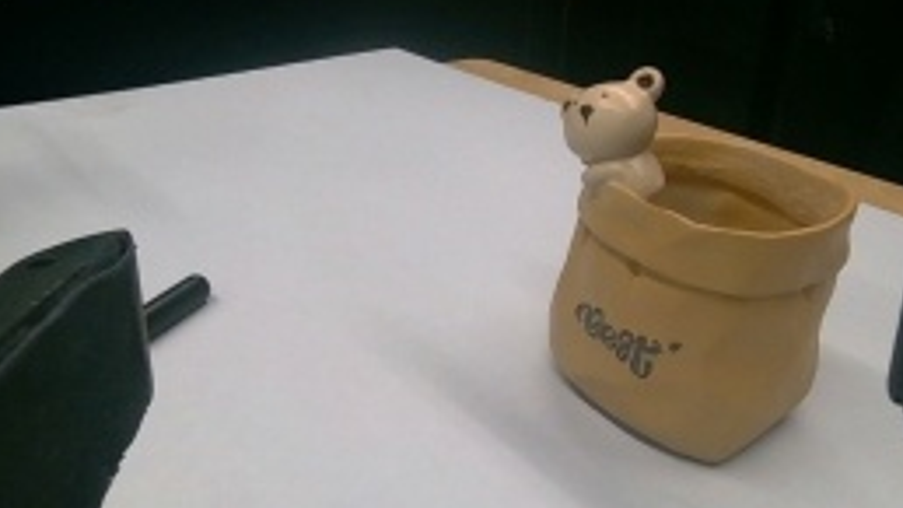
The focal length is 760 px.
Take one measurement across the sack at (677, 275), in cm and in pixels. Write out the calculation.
True size ≈ 10.0 cm
Edge pixels: (634, 433), (714, 143)
Size in pixels = √((714 − 634)² + (433 − 143)²) = 301 px
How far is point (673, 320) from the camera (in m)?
0.212
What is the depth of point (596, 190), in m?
0.227
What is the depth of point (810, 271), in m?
0.203
